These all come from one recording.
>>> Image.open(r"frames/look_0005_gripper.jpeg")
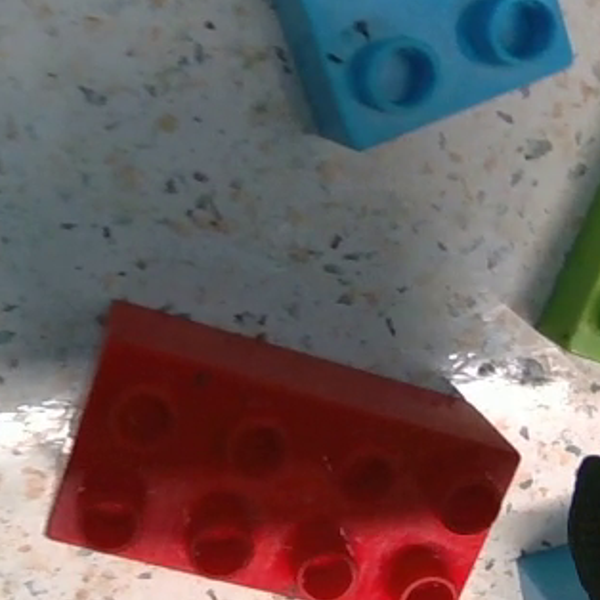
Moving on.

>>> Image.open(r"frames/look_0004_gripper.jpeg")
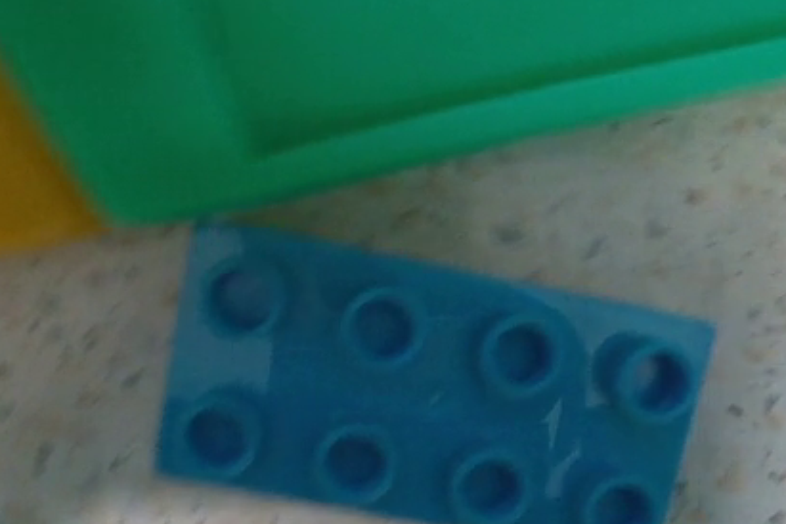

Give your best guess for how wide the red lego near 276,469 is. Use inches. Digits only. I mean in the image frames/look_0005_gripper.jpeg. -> 1.4
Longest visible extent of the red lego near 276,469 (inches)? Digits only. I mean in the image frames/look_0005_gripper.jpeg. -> 2.5
